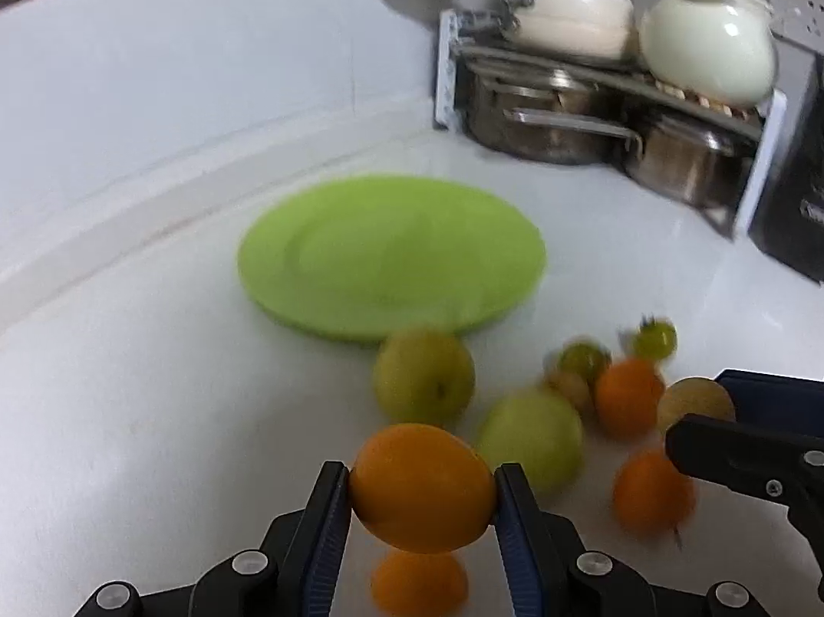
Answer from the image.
Query: is the rounder orange @ <420, 487> thinner than 7.4 centimetres across
Reply YES or NO.
Result: YES
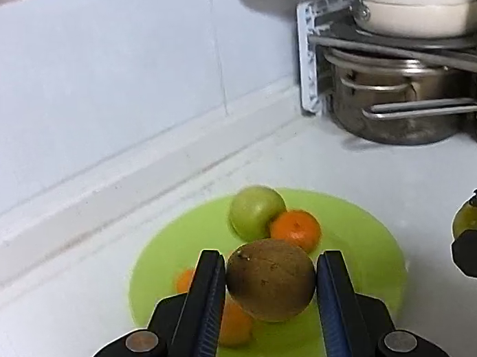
Query: is the green apple @ <258, 204> thinner than 5 centimetres across
Reply YES or NO.
Result: YES
